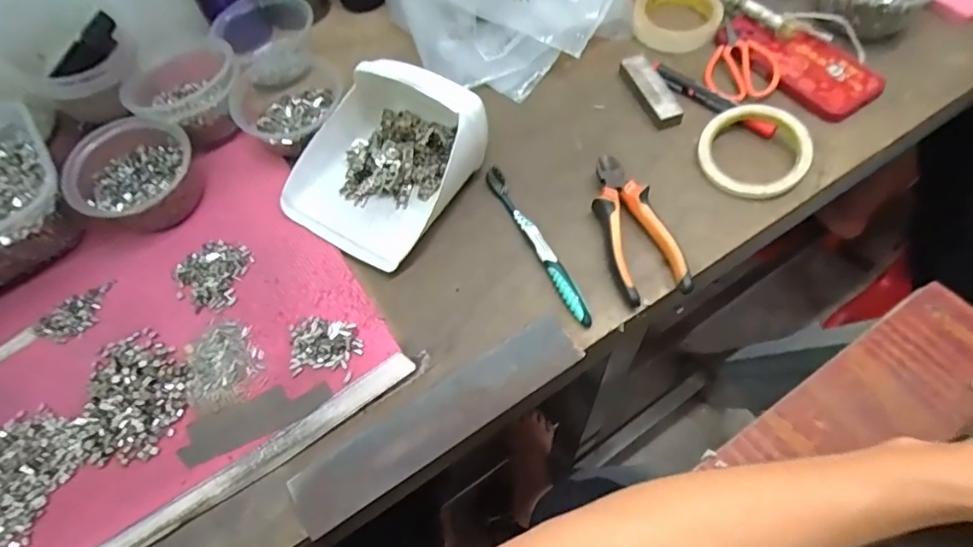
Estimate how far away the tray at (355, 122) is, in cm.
49.5
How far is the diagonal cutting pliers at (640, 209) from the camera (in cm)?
48.0
